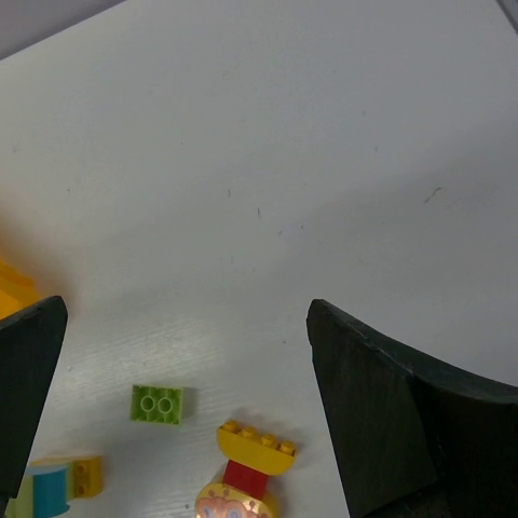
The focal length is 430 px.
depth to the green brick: 367 mm
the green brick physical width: 31 mm
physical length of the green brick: 47 mm
